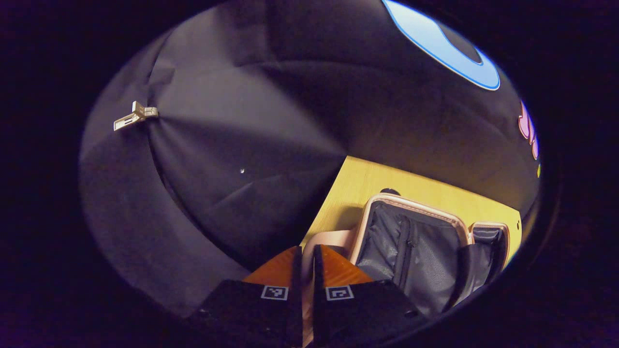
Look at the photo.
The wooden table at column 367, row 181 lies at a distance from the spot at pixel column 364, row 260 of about 24.8 centimetres.
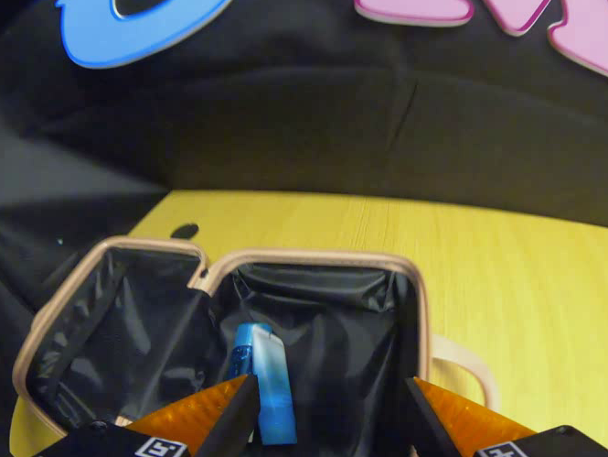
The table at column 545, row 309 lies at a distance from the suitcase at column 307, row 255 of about 32.3 centimetres.
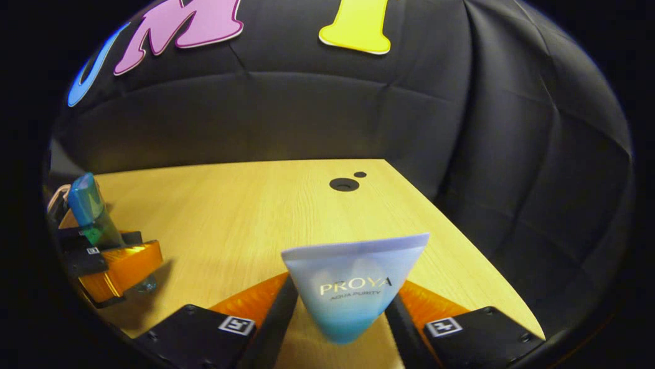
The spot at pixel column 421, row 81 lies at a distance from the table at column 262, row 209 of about 48.8 centimetres.
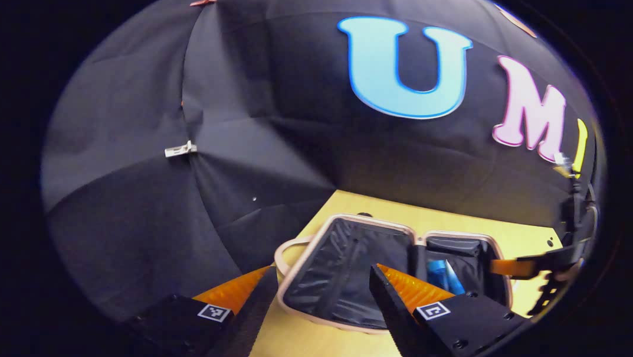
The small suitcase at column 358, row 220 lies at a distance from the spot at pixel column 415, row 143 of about 28.1 centimetres.
